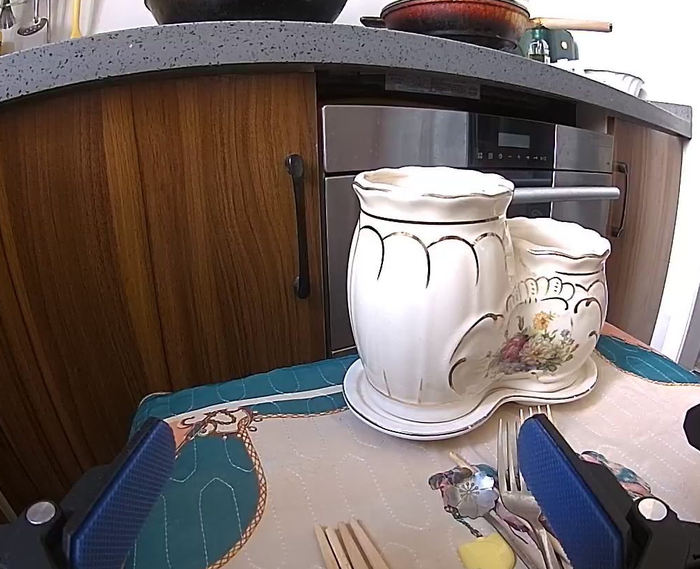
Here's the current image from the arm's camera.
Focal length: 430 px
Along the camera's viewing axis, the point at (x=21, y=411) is 35.3cm out.
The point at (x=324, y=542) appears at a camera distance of 17.8cm.
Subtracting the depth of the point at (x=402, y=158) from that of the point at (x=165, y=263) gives -8.8cm.
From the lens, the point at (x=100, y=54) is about 28.1cm away.
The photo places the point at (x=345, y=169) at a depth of 45.4cm.
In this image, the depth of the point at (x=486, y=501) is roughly 19.9cm.
